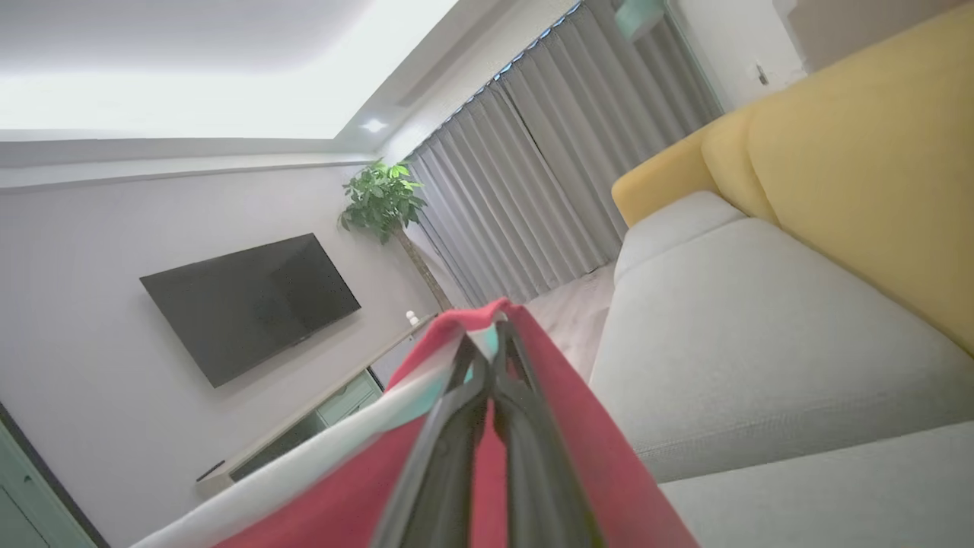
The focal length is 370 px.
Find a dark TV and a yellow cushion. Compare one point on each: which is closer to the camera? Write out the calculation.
Dark TV: pixel (245, 303), depth ≈ 233.9 cm
Yellow cushion: pixel (861, 145), depth ≈ 53.0 cm
Comparison: 53.0 < 233.9
Closer: yellow cushion
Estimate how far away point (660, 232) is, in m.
1.879
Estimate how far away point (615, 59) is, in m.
3.131
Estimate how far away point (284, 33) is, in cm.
220.1
